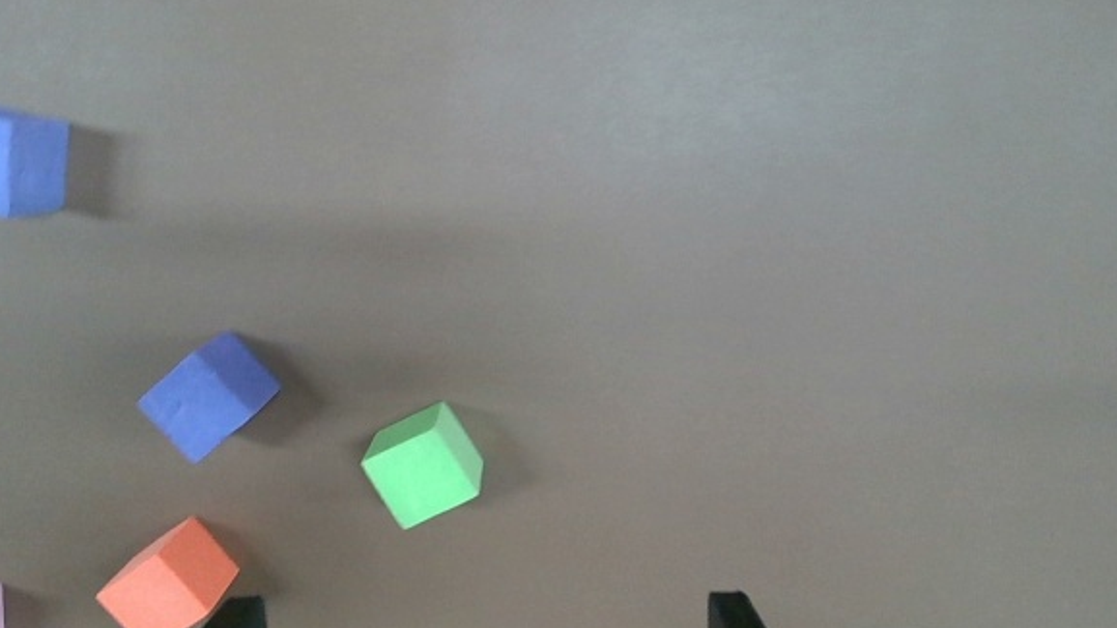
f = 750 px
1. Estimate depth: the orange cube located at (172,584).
53 cm
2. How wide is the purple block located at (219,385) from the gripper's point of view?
8 cm
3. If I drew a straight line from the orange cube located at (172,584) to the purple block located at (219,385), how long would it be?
16 cm
